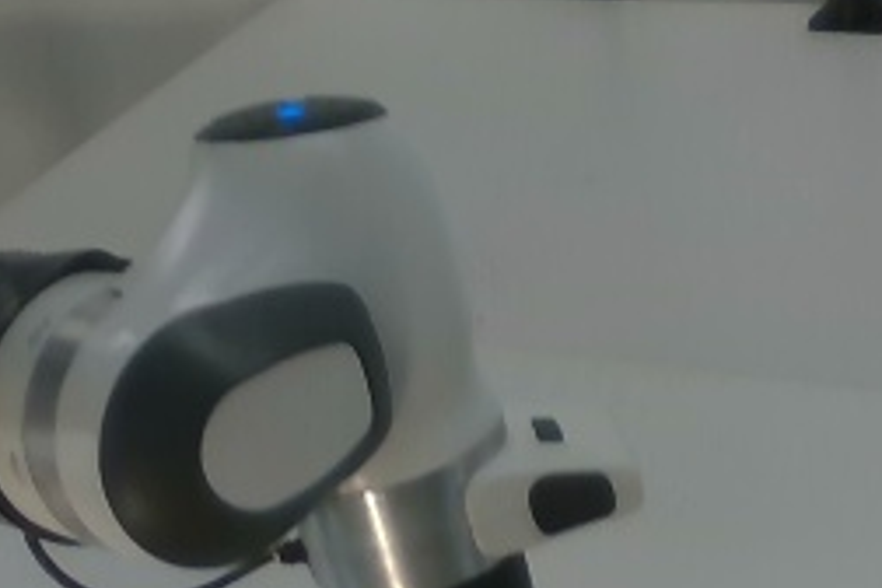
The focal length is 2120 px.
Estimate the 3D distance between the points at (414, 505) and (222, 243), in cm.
12.5
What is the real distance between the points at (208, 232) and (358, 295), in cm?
5.7
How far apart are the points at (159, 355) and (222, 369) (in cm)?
2.1
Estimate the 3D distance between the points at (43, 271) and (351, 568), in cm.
15.5
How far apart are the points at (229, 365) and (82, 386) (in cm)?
4.9
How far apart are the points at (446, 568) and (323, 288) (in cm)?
12.3
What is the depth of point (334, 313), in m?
0.711
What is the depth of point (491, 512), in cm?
77.6
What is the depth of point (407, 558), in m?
0.774
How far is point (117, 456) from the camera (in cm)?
67.8
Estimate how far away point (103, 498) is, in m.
0.686
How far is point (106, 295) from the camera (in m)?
0.712
